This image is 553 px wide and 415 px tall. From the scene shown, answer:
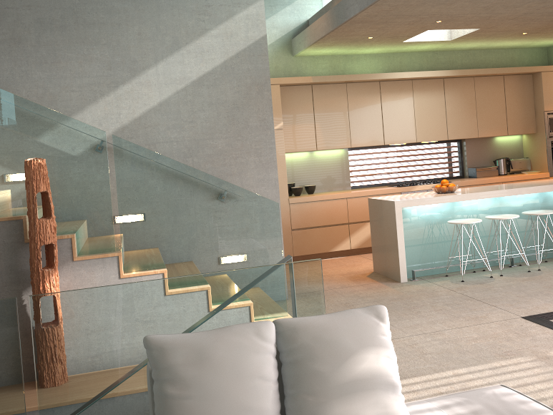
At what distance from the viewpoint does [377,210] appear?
7417 mm

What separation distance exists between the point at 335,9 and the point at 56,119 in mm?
3751

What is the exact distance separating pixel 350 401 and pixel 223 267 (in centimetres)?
288

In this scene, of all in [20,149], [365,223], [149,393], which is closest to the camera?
[149,393]

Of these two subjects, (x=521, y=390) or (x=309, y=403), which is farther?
(x=521, y=390)

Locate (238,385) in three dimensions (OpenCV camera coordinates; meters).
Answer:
(-0.13, 0.63, 2.32)

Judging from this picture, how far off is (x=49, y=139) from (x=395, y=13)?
3910 mm

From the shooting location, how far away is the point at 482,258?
22.4ft

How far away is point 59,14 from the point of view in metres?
6.00

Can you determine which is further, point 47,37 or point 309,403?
point 47,37

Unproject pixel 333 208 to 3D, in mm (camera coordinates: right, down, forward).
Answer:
(796, 13, 8886)

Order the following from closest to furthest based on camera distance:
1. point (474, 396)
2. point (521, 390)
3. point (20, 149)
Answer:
point (474, 396), point (521, 390), point (20, 149)

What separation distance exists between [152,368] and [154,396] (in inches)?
3.8

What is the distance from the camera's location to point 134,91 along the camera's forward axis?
20.4 feet

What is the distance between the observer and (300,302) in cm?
311

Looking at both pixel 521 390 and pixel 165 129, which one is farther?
pixel 165 129

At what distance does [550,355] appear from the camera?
429 cm

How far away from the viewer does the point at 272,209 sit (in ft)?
17.1

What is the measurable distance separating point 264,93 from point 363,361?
4.46 m

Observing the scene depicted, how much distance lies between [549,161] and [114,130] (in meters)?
6.78

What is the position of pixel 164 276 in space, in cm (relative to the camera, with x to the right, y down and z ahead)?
(-86, 53, 497)

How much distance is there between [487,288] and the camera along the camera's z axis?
634 centimetres

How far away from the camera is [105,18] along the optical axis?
6099 mm
